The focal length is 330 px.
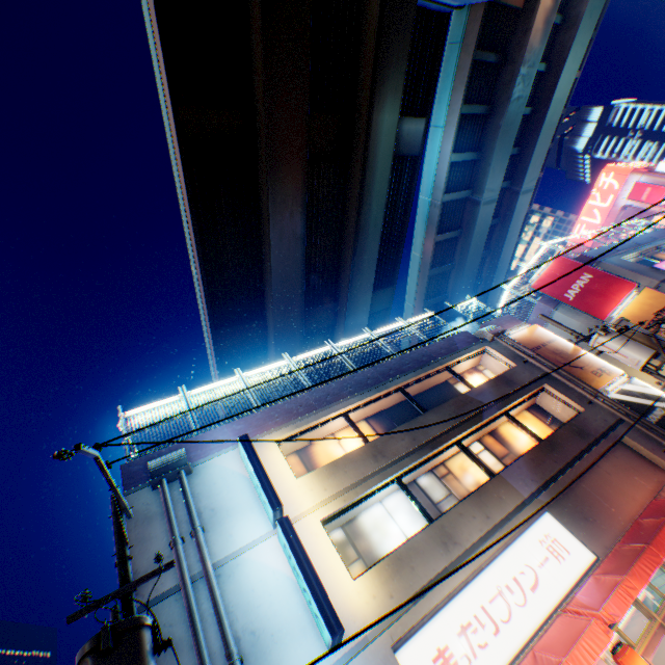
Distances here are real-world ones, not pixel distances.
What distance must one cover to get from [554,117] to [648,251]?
551 inches

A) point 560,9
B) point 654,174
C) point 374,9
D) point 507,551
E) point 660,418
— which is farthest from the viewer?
point 654,174

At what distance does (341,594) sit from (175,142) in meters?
21.1

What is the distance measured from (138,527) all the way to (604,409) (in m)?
16.6

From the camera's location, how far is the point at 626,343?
1120 cm

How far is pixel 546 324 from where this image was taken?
2030cm

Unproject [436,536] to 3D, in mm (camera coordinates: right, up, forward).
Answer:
(2804, -5483, 8930)

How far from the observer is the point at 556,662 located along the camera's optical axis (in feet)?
21.1

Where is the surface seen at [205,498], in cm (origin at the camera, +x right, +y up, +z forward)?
(-357, -465, 934)

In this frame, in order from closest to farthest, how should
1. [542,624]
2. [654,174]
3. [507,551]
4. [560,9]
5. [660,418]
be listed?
[542,624] → [507,551] → [660,418] → [560,9] → [654,174]

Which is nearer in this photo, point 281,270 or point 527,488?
point 527,488

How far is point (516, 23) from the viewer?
22.7 metres

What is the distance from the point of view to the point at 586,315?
1866 centimetres

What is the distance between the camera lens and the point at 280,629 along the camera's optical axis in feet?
23.5

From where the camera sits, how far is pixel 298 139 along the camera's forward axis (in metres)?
19.0

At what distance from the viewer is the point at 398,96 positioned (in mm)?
20844

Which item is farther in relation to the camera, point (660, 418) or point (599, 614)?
point (660, 418)

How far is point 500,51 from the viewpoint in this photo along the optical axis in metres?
23.7

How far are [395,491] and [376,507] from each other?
86cm

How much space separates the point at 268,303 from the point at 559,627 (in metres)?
21.8

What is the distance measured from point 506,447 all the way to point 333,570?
819cm

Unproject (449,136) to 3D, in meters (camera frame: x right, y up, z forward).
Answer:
(8.97, 15.03, 25.52)

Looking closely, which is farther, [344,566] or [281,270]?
[281,270]
